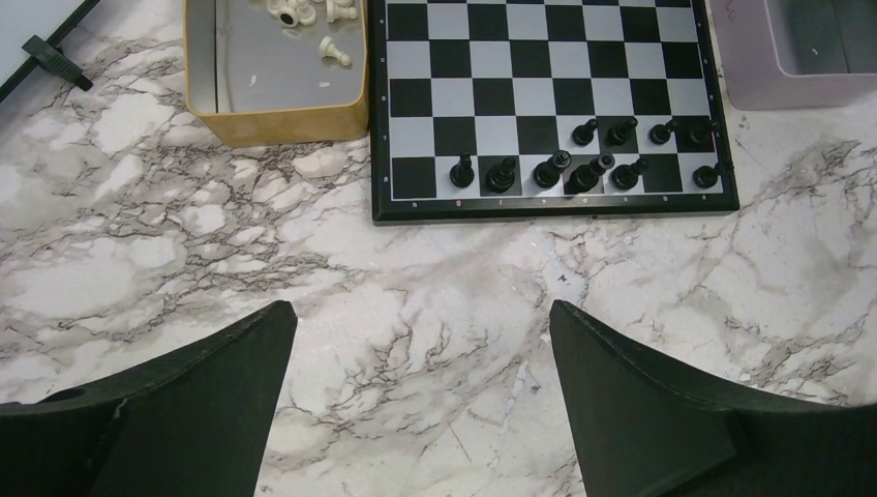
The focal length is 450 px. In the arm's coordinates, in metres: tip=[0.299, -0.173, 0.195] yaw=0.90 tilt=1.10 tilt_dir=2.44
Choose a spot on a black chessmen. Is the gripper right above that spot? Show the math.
Black chessmen: pixel (549, 170)
Where the gripper would land: (413, 335)
Offset right in the picture: about 0.094 m
Offset up in the picture: about 0.113 m
Picture right, in the arm's axes = (cos(yaw), sin(yaw)) = (cos(0.90), sin(0.90)) = (0.622, 0.783)
Picture up, in the arm's axes = (-sin(yaw), cos(yaw)) = (-0.783, 0.622)
Move = offset right * picture right + offset up * picture up = 0.094 * (0.622, 0.783) + 0.113 * (-0.783, 0.622) = (-0.030, 0.144) m
Goal = tip + move = (0.299, -0.173) + (-0.030, 0.144) = (0.269, -0.029) m
Length of the move = sqrt((-0.030)^2 + 0.144^2) = 0.147 m
Lined up (within 0.02 m)? 0.147 >= 0.02, so no
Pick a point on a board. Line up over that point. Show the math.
Board: pixel (497, 71)
Where the gripper would land: (413, 335)
Offset right in the picture: about 0.062 m
Offset up in the picture: about 0.199 m
Picture right, in the arm's axes = (cos(yaw), sin(yaw)) = (cos(0.90), sin(0.90)) = (0.622, 0.783)
Picture up, in the arm's axes = (-sin(yaw), cos(yaw)) = (-0.783, 0.622)
Move = offset right * picture right + offset up * picture up = 0.062 * (0.622, 0.783) + 0.199 * (-0.783, 0.622) = (-0.117, 0.172) m
Goal = tip + move = (0.299, -0.173) + (-0.117, 0.172) = (0.182, -0.001) m
Length of the move = sqrt((-0.117)^2 + 0.172^2) = 0.208 m
Lined up before moving (within 0.02 m)? 0.208 >= 0.02, so no
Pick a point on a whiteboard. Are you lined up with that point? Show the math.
Whiteboard: pixel (43, 20)
Where the gripper would land: (413, 335)
Offset right in the picture: about -0.260 m
Offset up in the picture: about 0.212 m
Picture right, in the arm's axes = (cos(yaw), sin(yaw)) = (cos(0.90), sin(0.90)) = (0.622, 0.783)
Picture up, in the arm's axes = (-sin(yaw), cos(yaw)) = (-0.783, 0.622)
Move = offset right * picture right + offset up * picture up = -0.260 * (0.622, 0.783) + 0.212 * (-0.783, 0.622) = (-0.328, -0.072) m
Goal = tip + move = (0.299, -0.173) + (-0.328, -0.072) = (-0.029, -0.245) m
Length of the move = sqrt((-0.328)^2 + (-0.072)^2) = 0.336 m
Lined up (within 0.02 m)? 0.336 >= 0.02, so no
